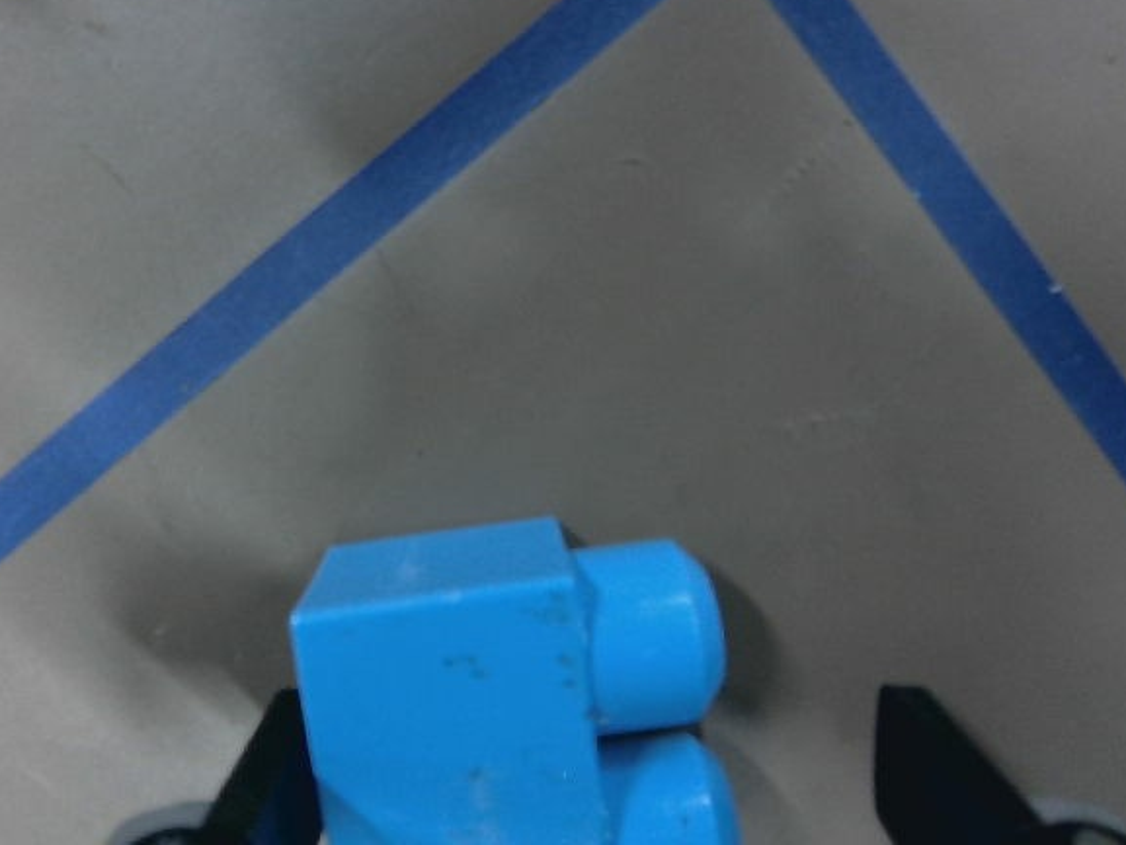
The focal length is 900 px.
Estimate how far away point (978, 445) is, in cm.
15.0
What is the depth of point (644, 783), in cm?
12.5
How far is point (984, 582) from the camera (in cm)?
15.3
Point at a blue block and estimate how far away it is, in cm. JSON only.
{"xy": [473, 658], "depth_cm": 11.6}
